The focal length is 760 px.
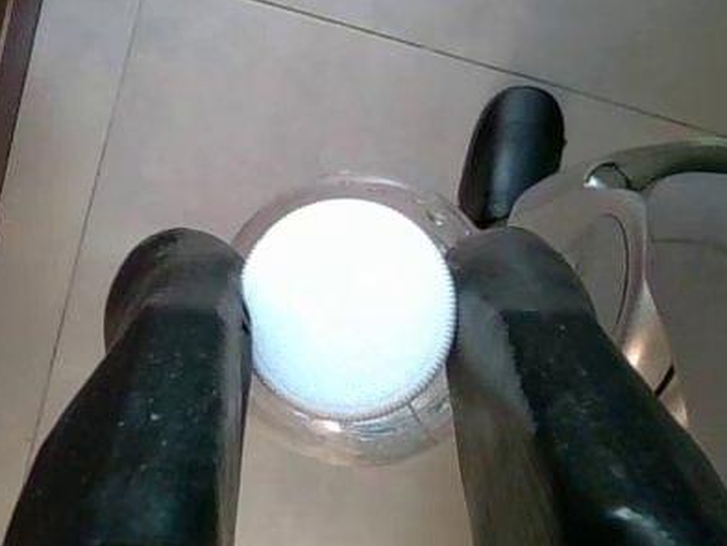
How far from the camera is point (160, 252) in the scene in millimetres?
91

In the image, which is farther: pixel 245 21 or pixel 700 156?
pixel 245 21

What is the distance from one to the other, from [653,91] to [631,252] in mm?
413

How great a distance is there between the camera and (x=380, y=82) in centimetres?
61.6

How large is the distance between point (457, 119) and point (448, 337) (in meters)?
0.545

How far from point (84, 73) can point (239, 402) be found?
62.8 cm

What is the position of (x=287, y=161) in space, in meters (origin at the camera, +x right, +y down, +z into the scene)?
(-0.064, -0.094, 0.630)

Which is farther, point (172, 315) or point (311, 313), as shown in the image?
point (311, 313)

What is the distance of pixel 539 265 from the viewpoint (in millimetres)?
82

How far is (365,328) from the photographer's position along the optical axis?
93 mm

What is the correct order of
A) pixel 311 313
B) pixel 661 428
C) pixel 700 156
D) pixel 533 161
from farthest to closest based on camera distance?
pixel 533 161 > pixel 700 156 > pixel 311 313 > pixel 661 428

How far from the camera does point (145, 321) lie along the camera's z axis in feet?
0.233

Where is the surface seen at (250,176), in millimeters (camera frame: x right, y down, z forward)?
(-96, -82, 634)

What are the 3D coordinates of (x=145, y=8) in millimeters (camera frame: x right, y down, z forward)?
(-185, -224, 614)

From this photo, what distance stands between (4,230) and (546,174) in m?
0.470

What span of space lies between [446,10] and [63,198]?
0.365m

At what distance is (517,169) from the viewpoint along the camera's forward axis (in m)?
0.593

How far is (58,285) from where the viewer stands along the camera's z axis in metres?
0.661

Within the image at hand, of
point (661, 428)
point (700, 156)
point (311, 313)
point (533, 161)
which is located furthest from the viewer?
point (533, 161)

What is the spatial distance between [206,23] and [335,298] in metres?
0.578

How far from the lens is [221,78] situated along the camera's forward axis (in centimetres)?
62.0

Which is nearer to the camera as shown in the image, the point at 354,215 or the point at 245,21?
the point at 354,215

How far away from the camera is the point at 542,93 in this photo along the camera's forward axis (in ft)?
1.966
